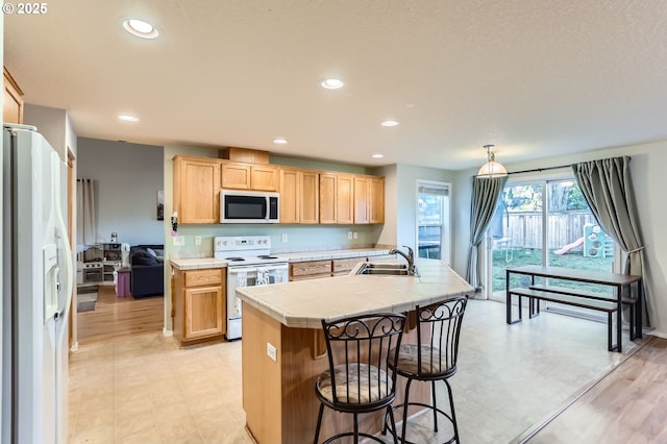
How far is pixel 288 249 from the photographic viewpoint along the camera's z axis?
5.17 m

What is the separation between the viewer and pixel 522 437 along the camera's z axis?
2.22 meters

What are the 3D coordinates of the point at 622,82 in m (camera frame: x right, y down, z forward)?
(1.98, -0.95, 2.34)

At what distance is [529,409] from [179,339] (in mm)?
3451

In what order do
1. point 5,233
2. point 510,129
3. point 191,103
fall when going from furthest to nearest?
1. point 510,129
2. point 191,103
3. point 5,233

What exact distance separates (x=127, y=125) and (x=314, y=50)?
245 centimetres

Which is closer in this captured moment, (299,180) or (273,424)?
(273,424)

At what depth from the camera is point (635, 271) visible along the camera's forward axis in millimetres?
4293

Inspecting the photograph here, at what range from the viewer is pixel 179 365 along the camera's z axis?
3354mm

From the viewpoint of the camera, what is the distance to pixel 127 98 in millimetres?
2639

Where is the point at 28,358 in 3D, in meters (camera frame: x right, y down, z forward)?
(-1.22, 0.54, 1.38)

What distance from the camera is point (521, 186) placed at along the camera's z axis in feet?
18.6

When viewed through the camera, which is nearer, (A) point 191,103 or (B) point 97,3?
(B) point 97,3

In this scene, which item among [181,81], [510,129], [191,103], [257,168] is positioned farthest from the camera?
[257,168]

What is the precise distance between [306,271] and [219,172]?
1.69 m

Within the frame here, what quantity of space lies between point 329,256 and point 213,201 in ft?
5.60

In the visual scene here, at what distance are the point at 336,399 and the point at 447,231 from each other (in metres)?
5.34

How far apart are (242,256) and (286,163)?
1.52 m

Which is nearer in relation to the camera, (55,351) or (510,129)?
(55,351)

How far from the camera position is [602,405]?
2596 mm

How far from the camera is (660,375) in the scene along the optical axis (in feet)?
10.1

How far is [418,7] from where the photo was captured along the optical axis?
1.51m

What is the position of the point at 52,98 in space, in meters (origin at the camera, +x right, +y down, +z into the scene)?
(-2.15, -0.94, 2.62)
